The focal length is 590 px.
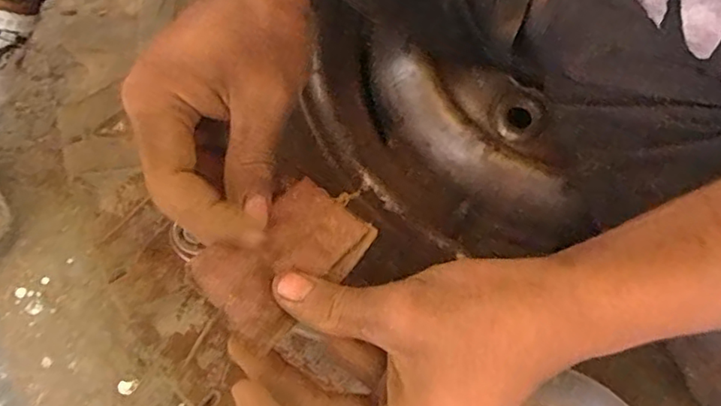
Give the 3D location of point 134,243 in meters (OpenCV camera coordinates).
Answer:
(-0.144, 0.026, 0.373)

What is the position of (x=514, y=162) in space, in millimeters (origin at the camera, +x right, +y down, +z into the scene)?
(111, -29, 424)

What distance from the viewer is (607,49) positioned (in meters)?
0.324

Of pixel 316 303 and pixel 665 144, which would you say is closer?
pixel 316 303

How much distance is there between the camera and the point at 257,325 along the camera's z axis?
25.3cm

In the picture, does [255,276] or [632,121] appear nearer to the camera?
[255,276]

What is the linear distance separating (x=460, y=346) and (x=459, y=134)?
0.238m

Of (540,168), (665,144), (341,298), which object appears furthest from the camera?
(540,168)

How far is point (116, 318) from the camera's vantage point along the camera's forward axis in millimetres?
543

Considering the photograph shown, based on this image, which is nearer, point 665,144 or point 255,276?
point 255,276

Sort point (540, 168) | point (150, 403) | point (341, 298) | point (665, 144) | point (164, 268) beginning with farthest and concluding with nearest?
point (150, 403), point (540, 168), point (164, 268), point (665, 144), point (341, 298)

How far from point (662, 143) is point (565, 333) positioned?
158mm

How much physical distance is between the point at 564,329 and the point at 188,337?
243mm

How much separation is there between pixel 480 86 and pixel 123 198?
0.276 meters

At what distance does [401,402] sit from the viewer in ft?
0.749

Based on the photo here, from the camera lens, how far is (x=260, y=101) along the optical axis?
256mm

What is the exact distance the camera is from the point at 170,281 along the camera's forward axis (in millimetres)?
365

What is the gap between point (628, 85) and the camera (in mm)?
325

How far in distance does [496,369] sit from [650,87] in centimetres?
19.1

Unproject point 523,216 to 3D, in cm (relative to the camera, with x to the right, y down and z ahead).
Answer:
(12.4, 1.0, 44.7)

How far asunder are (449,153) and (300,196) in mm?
178

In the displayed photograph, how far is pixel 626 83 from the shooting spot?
326 millimetres

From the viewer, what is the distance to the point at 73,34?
0.416 metres
